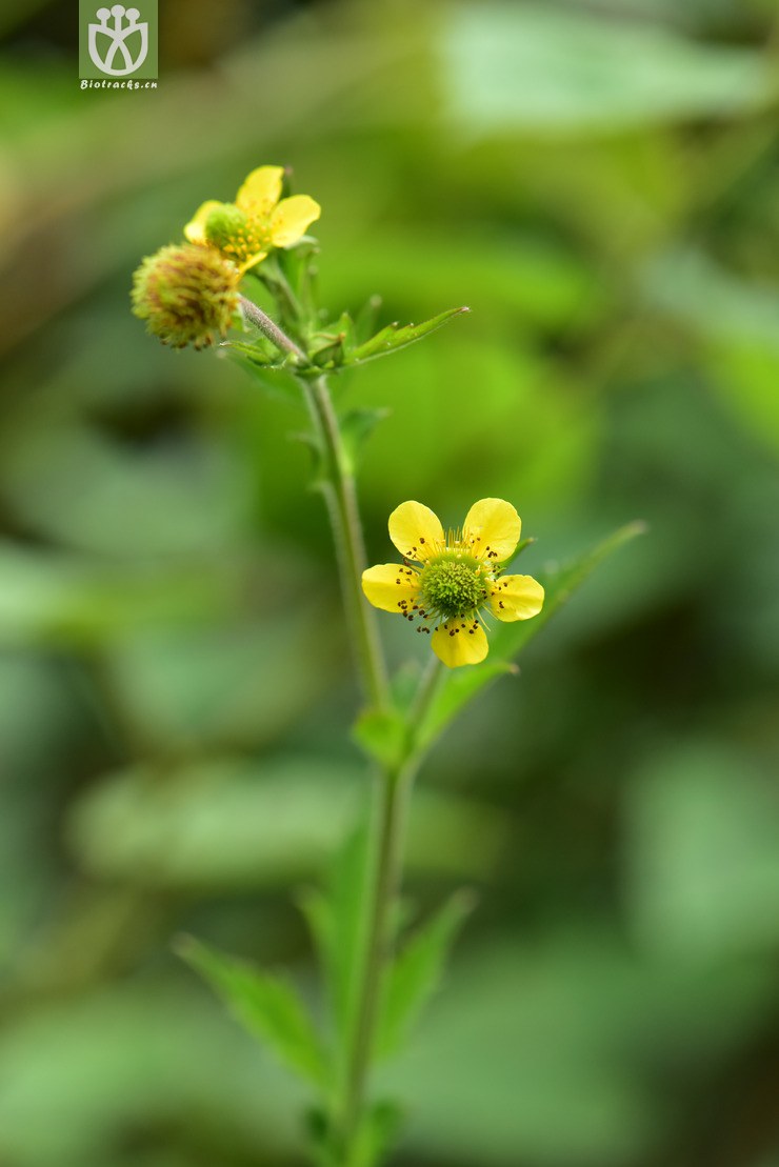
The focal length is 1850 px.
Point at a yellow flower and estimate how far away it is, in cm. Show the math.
Pixel: (454, 578)
Endpoints: (370, 568), (542, 599)
Apparent size = √((542 − 370)² + (599 − 568)²) = 175 px
Real size ≈ 1.5 cm
Depth = focal length × real size ÷ apparent size = 1850 × 1.5 ÷ 175 = 15.9 cm
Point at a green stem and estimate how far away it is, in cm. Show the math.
Pixel: (390, 780)
Endpoints: (248, 301), (360, 1165)
Apparent size = √((360 − 248)² + (1165 − 301)²) = 871 px
Real size ≈ 8.2 cm
Depth = focal length × real size ÷ apparent size = 1850 × 8.2 ÷ 871 = 17.4 cm
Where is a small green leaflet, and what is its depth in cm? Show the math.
Pixel: (418, 972)
Endpoints: (377, 1051), (462, 890)
Apparent size = √((462 − 377)² + (1051 − 890)²) = 182 px
Real size ≈ 1.9 cm
Depth = focal length × real size ÷ apparent size = 1850 × 1.9 ÷ 182 = 19.3 cm
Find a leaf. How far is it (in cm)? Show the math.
Pixel: (341, 924)
Endpoints: (339, 1044), (360, 822)
Apparent size = √((360 − 339)² + (1044 − 822)²) = 223 px
Real size ≈ 2.4 cm
Depth = focal length × real size ÷ apparent size = 1850 × 2.4 ÷ 223 = 19.9 cm
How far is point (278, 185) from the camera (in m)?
0.17
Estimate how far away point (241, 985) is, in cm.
18.6
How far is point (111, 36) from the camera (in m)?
0.26
